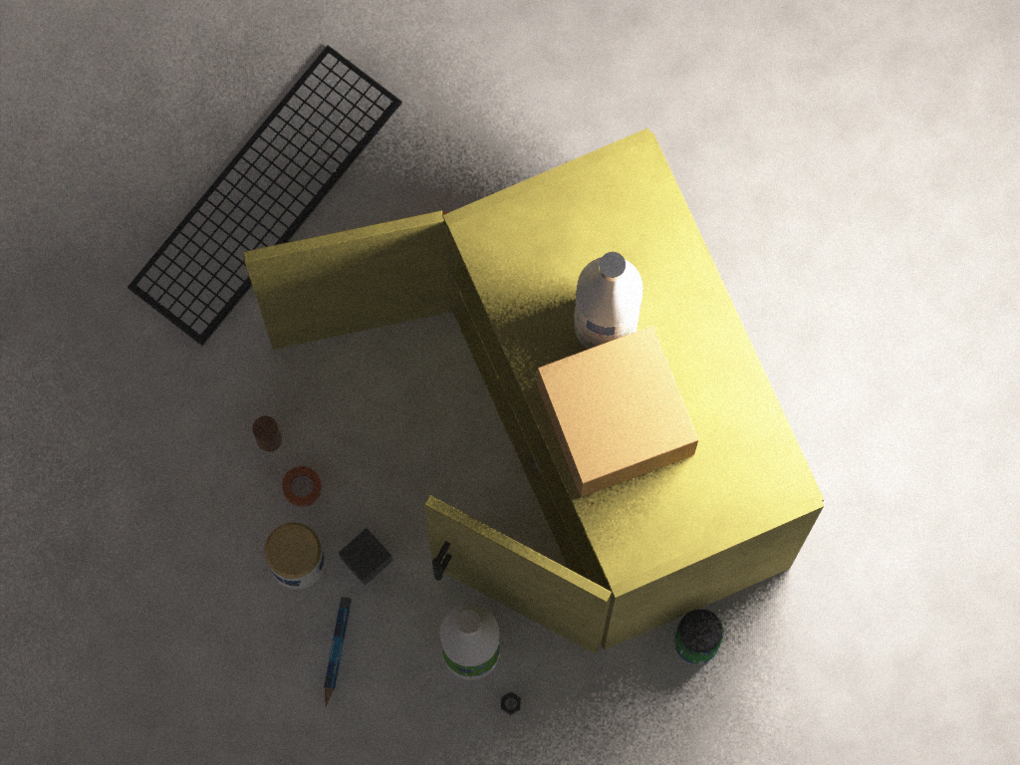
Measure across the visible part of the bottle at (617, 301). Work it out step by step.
Actual size ≈ 7.4 cm
Opposite edges: (575, 298), (640, 303)
Size in the image = √((640 - 575)² + (303 - 298)²) = 65 px
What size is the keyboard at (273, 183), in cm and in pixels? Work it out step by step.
Actual size ≈ 43.4 cm
Opposite edges: (164, 317), (364, 73)
Size in the image = √((364 - 164)² + (317 - 73)²) = 315 px
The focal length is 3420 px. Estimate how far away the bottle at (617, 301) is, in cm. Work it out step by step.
Distance from the camera = focal length · actual size / size in the image = 3420 · 7.4 / 65 = 389.4 cm
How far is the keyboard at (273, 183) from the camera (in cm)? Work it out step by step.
Distance from the camera = focal length · actual size / size in the image = 3420 · 43.4 / 315 = 471.2 cm
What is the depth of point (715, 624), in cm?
443.5
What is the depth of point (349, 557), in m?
4.521
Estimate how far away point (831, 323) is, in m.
4.636
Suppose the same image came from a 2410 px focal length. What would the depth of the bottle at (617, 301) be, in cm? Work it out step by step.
Distance from the camera = focal length · actual size / size in the image = 2410 · 7.4 / 65 = 274.4 cm
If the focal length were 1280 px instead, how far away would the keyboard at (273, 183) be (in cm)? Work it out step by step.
Distance from the camera = focal length · actual size / size in the image = 1280 · 43.4 / 315 = 176.4 cm
